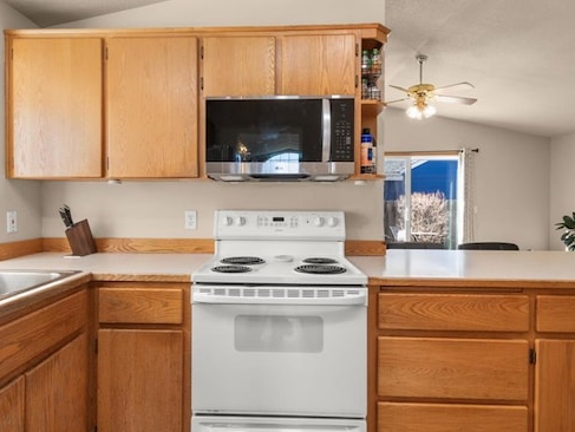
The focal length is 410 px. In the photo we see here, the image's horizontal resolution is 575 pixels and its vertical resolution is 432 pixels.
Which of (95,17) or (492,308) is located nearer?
(492,308)

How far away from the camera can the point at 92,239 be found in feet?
7.65

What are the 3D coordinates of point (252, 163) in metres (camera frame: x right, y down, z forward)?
(-0.17, -0.26, 1.97)

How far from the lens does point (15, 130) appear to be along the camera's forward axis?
82.0 inches

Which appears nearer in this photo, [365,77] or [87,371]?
[87,371]

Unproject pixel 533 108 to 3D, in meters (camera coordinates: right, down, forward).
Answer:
(3.02, -1.34, 5.05)

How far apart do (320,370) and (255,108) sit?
121 centimetres

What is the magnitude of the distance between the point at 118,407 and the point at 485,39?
12.1 ft

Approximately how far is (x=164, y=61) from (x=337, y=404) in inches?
70.6

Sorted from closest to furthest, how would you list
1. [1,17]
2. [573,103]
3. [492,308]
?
[492,308] → [1,17] → [573,103]

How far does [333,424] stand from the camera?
1699mm

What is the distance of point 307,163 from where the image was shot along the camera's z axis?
197cm

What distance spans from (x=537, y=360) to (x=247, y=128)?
62.9 inches

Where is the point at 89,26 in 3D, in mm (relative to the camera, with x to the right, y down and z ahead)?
(-1167, -1114, 2332)

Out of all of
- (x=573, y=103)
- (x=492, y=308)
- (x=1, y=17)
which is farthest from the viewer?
(x=573, y=103)

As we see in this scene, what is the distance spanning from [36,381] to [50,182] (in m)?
1.36

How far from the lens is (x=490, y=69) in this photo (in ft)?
13.1

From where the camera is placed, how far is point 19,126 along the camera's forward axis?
2.08 meters

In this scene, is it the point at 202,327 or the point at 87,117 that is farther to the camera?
the point at 87,117

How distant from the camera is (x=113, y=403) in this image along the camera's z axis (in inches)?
69.5

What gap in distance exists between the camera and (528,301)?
170 cm

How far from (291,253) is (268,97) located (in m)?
0.82

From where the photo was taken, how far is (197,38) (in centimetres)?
206
